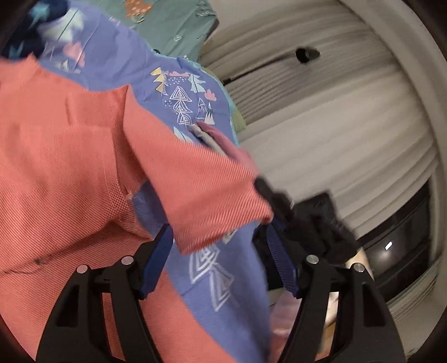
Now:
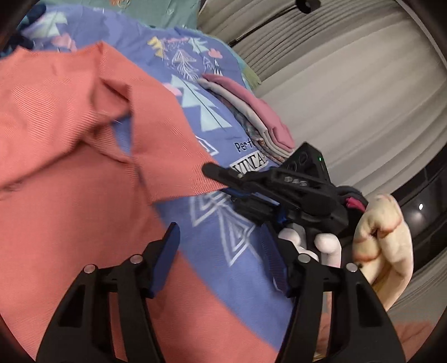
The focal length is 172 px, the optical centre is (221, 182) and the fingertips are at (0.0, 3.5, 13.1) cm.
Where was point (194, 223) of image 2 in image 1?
[191, 280]
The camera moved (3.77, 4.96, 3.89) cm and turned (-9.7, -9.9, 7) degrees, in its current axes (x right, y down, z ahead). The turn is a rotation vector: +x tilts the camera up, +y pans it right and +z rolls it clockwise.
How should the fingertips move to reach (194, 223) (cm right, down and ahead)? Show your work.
Match in image 1: (191, 280)
Lens distortion: significant, but it mostly cancels in the depth
With the camera's turn undone = (191, 280) rotated by (9.7, 9.9, -7) degrees = (232, 245)
Shift in x = 232 − 194 = 38 px
Pixels from centre = 232 − 221 = 11 px
Depth = (focal length × move right − pixels from centre × move ahead) ÷ shift = (172 × 3.77 − 11 × 3.89) ÷ 38 = (648.44 − 42.79) ÷ 38 = 605.65 ÷ 38 = 15.9 cm
Right of the camera ≈ -2.6 cm
Down from the camera ≈ 3.9 cm
From the fingertips = (right, down, depth) − fingertips = (-2.6, 3.9, 15.9) − (0.0, 3.5, 13.1) = (-2.6, 0.4, 2.8) cm
Is that point where the fingertips would close? no
